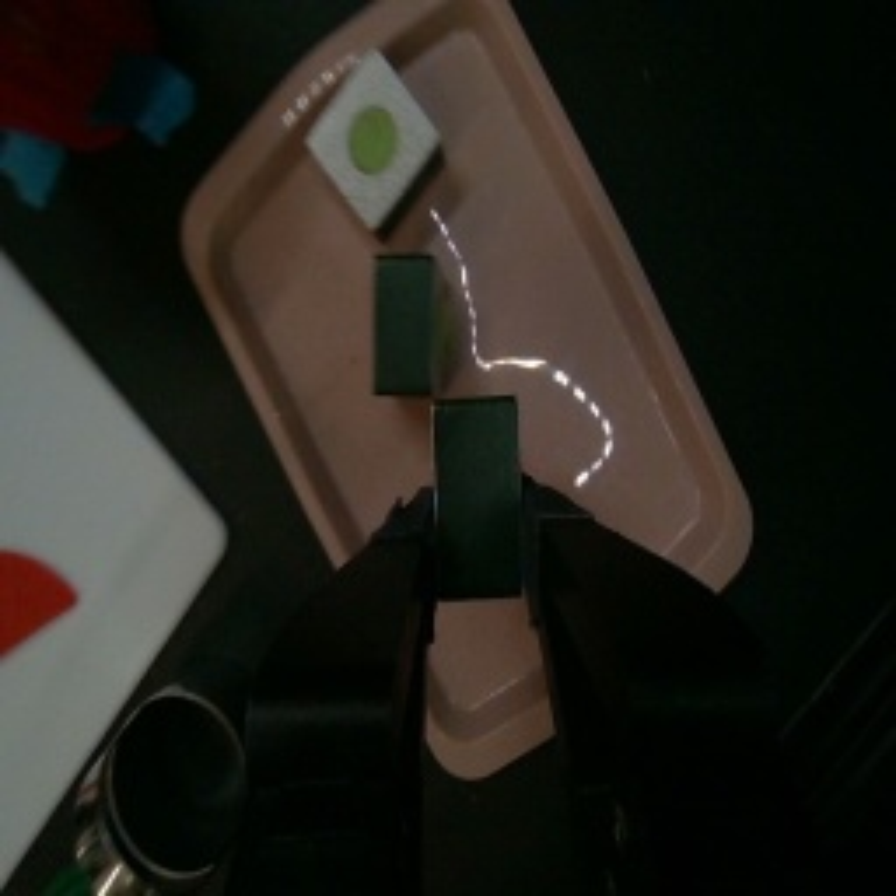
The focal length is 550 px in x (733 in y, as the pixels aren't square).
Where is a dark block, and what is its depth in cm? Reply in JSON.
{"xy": [400, 316], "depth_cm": 18.4}
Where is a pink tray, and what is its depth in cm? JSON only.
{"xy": [593, 316], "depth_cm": 22.0}
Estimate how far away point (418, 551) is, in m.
0.107
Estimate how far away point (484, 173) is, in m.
0.220
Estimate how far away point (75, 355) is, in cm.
22.9
